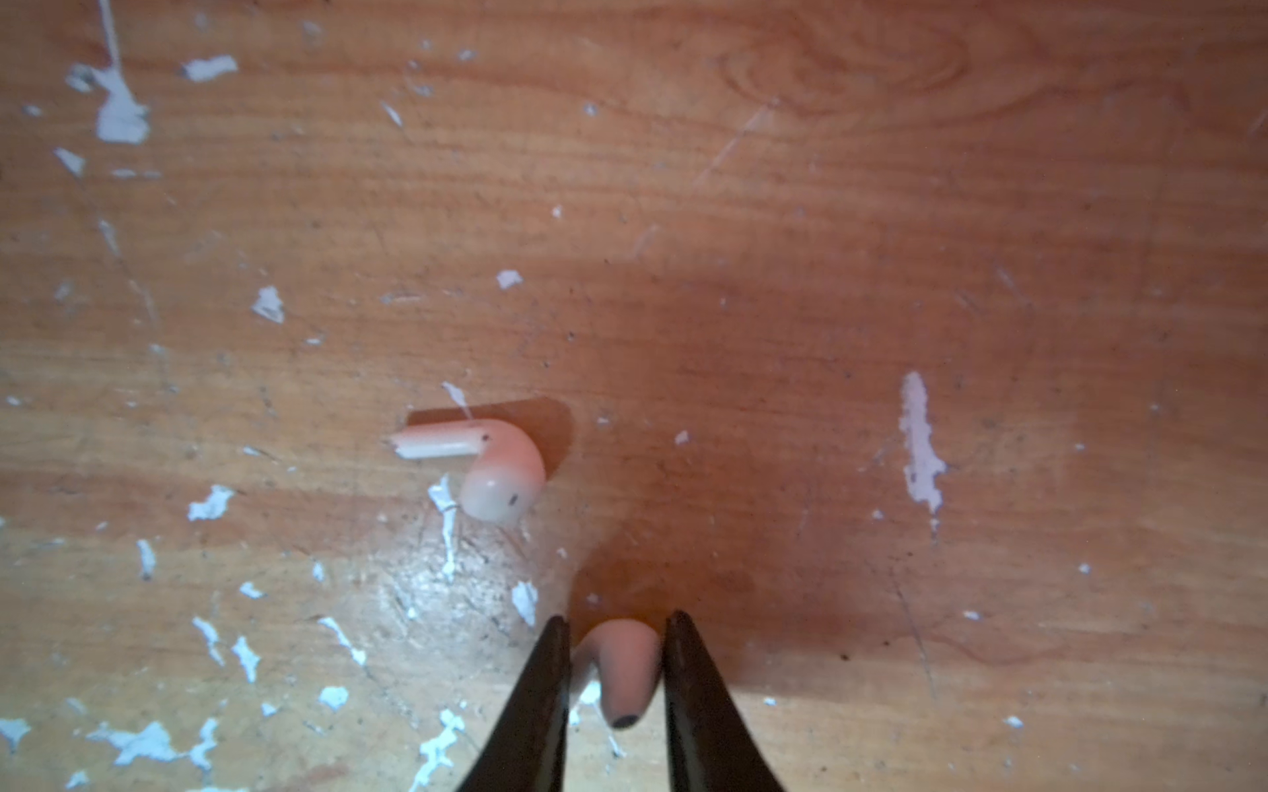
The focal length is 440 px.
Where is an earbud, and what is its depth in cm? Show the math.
Position in the image: (618, 647)
Edge pixels: (582, 640), (653, 694)
Size in the image = sqrt((653 - 582)^2 + (694 - 640)^2) = 89 px
True size: about 1.9 cm
Distance = focal length * true size / size in the image = 440 * 1.9 / 89 = 9.4 cm
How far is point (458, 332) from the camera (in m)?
0.09
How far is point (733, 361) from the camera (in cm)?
9.3
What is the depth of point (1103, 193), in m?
0.09
